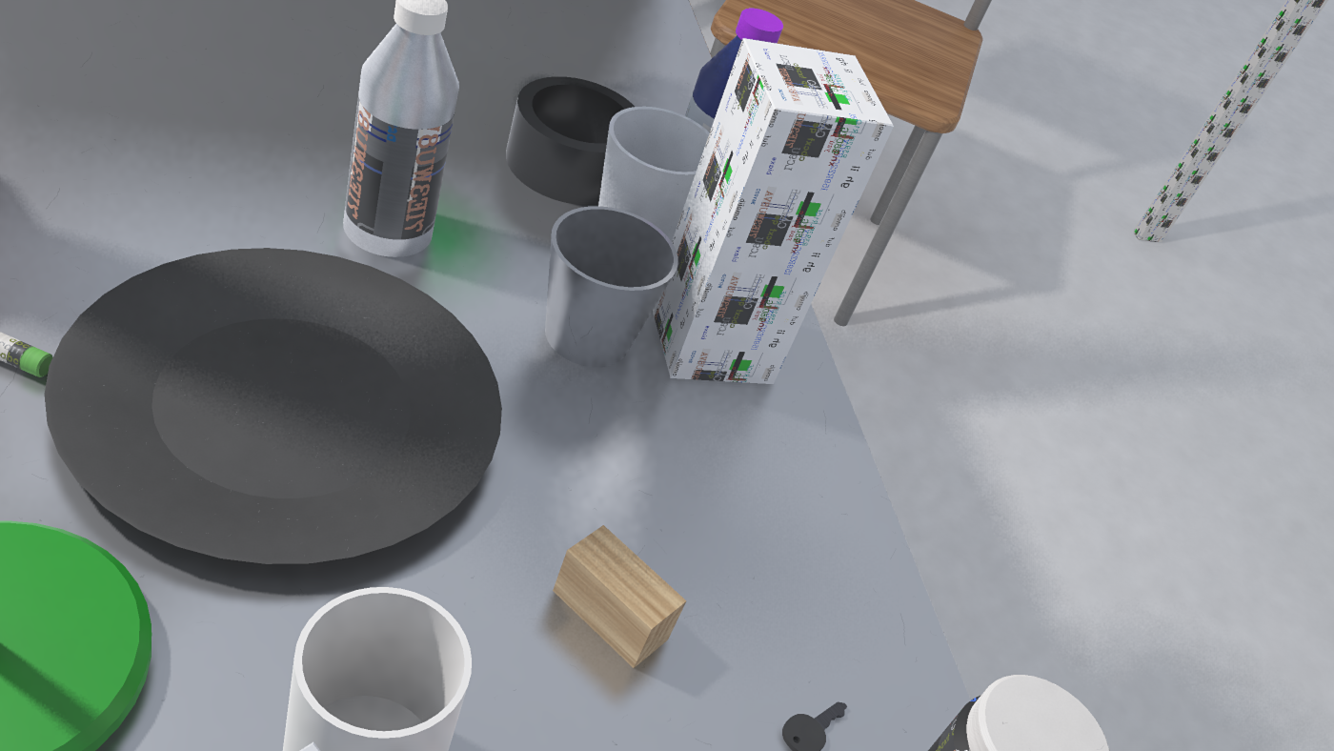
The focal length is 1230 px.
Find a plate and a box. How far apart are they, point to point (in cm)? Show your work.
Plate: at (272, 406), depth ≈ 69.2 cm
Box: at (767, 210), depth ≈ 71.7 cm
Gap in the image plane ≈ 30.3 cm
Depth gap = 71.7 - 69.2 = 2.5 cm
Distance = √(gap in the image plane² + depth gap²) = √(30.3² + 2.5²) = 30.4 cm
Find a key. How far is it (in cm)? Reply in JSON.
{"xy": [810, 728], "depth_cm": 63.7}
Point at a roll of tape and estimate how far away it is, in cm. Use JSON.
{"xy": [554, 152], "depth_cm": 88.6}
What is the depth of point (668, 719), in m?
0.62
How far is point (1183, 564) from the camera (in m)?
2.07
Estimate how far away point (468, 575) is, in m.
0.65
